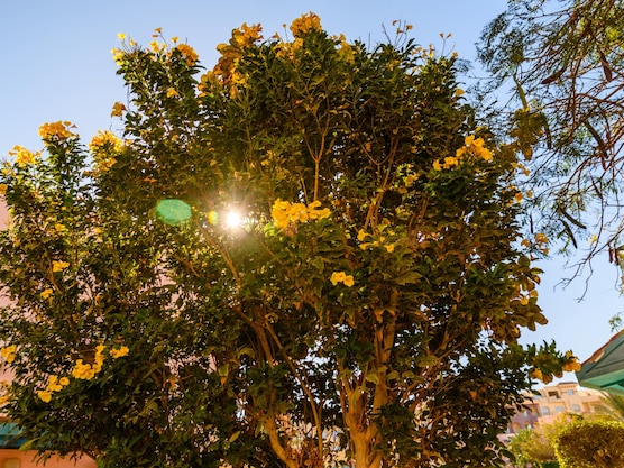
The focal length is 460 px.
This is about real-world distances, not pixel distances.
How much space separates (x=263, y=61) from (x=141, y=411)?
2286mm

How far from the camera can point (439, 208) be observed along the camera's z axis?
278 cm

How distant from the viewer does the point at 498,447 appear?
8.91ft

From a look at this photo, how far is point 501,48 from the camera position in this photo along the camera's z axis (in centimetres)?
295

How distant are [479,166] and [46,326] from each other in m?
3.10

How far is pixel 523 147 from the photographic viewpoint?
118 inches

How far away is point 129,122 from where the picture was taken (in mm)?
3070

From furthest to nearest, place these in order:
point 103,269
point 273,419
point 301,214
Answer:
1. point 103,269
2. point 273,419
3. point 301,214

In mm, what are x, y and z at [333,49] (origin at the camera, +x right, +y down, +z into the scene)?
(133, -1113, 2784)

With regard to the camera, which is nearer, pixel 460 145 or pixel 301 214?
pixel 301 214

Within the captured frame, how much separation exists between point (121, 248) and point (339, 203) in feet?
5.60

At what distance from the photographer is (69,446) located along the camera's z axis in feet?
9.84

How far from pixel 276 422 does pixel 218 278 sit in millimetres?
1057

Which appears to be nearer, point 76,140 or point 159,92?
point 159,92

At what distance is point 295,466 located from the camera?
2.95 meters

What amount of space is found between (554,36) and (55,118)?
3.55m

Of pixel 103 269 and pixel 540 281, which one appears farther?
pixel 103 269

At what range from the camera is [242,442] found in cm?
291

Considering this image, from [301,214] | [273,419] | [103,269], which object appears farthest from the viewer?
[103,269]

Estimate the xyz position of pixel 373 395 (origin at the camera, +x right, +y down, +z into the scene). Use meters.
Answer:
(0.40, 1.05, 3.00)

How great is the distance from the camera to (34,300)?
341cm

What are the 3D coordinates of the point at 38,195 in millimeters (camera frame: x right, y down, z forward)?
(-2103, -294, 3555)

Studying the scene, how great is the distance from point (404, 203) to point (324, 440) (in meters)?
1.86
